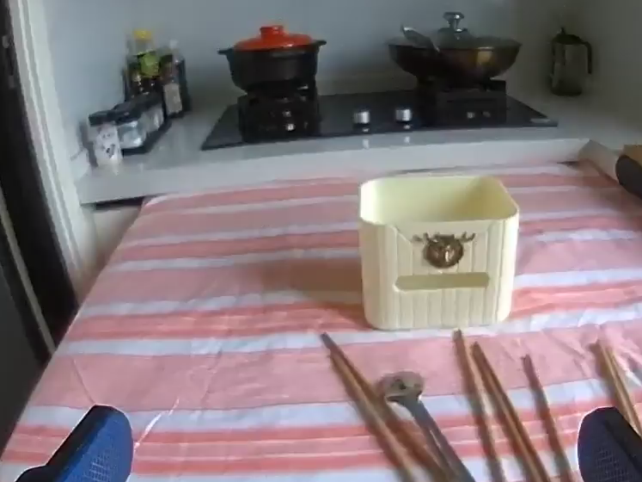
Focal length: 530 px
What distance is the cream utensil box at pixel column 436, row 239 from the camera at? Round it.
51 cm
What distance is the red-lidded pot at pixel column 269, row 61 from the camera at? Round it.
109 cm
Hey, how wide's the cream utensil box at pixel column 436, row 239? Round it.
16 cm
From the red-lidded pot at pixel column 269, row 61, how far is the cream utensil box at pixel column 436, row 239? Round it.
76 cm
